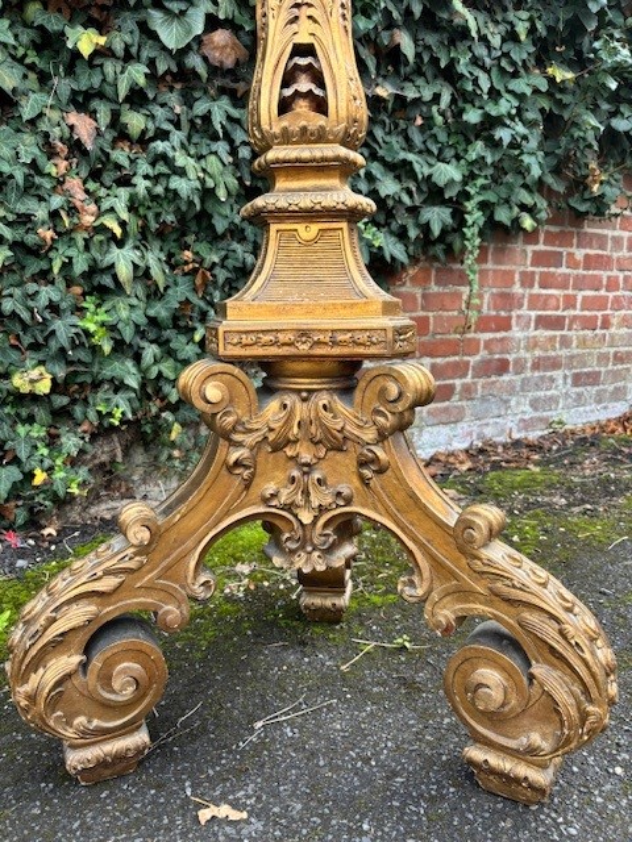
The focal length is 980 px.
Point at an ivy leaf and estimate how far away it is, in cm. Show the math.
Location: (177, 26)
Opposite edges: (150, 28), (203, 25)
Size in pixels = sqrt((203 - 150)^2 + (28 - 25)^2) = 53 px
Actual size ≈ 9.9 cm
Depth = focal length * actual size / size in pixels = 980 * 9.9 / 53 = 183.1 cm
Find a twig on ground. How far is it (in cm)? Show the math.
Location: (283, 717)
Opposite edges: (237, 746), (335, 699)
Size in pixels = sqrt((335 - 237)^2 + (746 - 699)^2) = 109 px
Actual size ≈ 13.4 cm
Depth = focal length * actual size / size in pixels = 980 * 13.4 / 109 = 120.5 cm
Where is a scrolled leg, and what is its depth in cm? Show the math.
Location: (524, 604)
Opposite edges: (366, 379), (560, 762)
Size in pixels = sqrt((560 - 366)^2 + (762 - 379)^2) = 429 px
Actual size ≈ 45.3 cm
Depth = focal length * actual size / size in pixels = 980 * 45.3 / 429 = 103.5 cm
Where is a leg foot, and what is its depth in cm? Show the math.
Location: (511, 774)
Opposite edges: (464, 758), (551, 787)
Size in pixels = sqrt((551 - 464)^2 + (787 - 758)^2) = 92 px
Actual size ≈ 9.8 cm
Depth = focal length * actual size / size in pixels = 980 * 9.8 / 92 = 104.4 cm
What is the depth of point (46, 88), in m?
1.773
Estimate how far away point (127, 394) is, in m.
1.929
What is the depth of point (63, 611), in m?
1.053
